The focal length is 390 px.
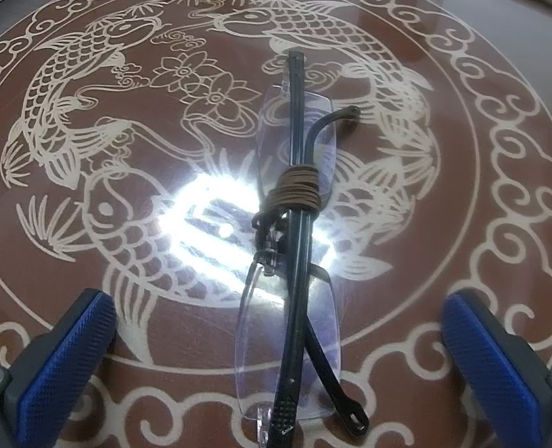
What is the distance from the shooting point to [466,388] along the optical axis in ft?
0.311

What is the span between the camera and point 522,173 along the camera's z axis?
13.4 centimetres

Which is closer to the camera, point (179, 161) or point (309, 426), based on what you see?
point (309, 426)

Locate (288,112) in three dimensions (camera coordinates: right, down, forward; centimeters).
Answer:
(0.5, -4.4, 14.9)

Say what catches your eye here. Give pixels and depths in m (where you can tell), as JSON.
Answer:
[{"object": "fish medallion", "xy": [117, 77], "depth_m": 0.165}, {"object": "brown cord", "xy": [297, 187]}]

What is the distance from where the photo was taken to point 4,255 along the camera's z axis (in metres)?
0.116

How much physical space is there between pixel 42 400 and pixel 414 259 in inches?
4.24

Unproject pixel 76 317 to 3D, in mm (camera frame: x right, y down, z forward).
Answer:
(-49, 24, 86)

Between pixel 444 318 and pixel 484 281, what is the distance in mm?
22

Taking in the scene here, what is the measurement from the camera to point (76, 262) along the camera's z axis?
0.379 feet

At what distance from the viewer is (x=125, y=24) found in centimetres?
19.5

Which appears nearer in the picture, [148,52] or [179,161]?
[179,161]

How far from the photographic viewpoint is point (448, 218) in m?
0.124

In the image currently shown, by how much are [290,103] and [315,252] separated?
0.190 feet

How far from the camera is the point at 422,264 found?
4.55 inches

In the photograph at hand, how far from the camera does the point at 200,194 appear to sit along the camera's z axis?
12.9 centimetres

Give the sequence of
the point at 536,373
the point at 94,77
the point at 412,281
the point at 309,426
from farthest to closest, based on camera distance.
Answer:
1. the point at 94,77
2. the point at 412,281
3. the point at 309,426
4. the point at 536,373

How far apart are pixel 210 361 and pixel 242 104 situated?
0.330 feet
